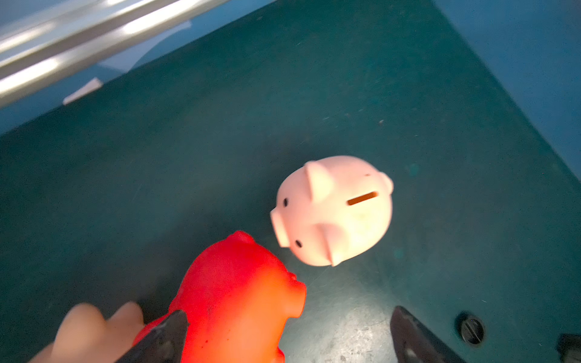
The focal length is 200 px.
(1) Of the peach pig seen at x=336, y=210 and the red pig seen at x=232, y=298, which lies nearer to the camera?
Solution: That would be the red pig.
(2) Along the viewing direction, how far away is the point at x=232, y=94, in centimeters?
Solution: The camera is 27.1 cm from the point at x=232, y=94.
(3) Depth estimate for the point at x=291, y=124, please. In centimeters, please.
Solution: Estimated at 27.4 cm.
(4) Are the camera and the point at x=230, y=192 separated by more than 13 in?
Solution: No
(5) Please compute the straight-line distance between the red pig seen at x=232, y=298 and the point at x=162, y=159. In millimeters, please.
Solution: About 187 mm.
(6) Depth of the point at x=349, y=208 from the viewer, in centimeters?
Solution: I'd estimate 16.6 cm.
